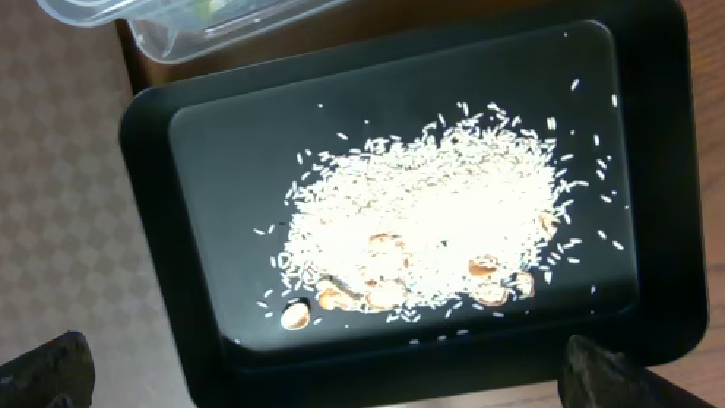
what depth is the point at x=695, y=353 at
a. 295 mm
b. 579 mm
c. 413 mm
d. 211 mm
a.

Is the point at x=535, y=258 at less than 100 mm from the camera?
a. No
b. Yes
a.

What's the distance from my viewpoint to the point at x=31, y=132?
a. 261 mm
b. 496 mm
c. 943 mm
a.

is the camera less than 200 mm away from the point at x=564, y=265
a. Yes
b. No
b.

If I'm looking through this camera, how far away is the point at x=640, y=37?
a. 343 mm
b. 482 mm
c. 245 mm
c.

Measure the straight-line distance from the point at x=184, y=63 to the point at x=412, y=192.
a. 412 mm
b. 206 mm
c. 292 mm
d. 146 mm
d.

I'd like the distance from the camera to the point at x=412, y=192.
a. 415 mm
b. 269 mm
b.

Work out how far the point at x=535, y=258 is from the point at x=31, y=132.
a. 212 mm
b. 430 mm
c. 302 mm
c.

